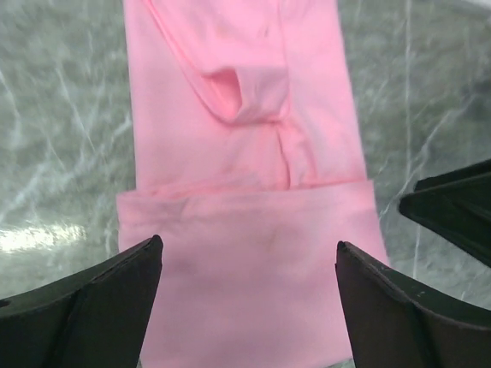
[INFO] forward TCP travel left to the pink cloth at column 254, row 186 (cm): 11
